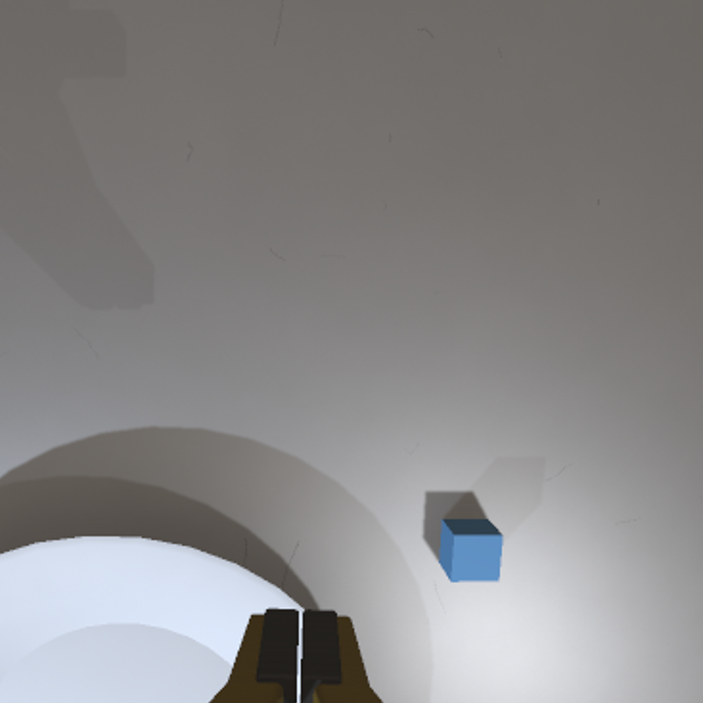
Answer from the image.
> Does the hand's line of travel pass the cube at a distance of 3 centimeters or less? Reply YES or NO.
NO
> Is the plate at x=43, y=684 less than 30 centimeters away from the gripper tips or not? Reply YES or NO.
YES
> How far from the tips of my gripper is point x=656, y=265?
about 18.3 centimeters
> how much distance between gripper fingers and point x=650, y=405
about 17.0 centimeters
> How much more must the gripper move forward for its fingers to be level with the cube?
about 9.1 centimeters
